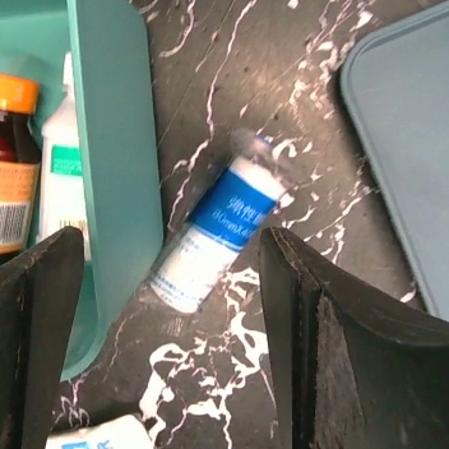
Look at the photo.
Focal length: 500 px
### Which is safer from a crop that removes the bottom part of the photo, the orange cap at (5, 92) or the white bottle at (61, 167)?
(a) the white bottle
(b) the orange cap
(b)

### If this image loads line by line from the bottom up, which of the white bottle at (61, 167) or the orange cap at (5, 92) appears on screen first?
(a) the white bottle
(b) the orange cap
(a)

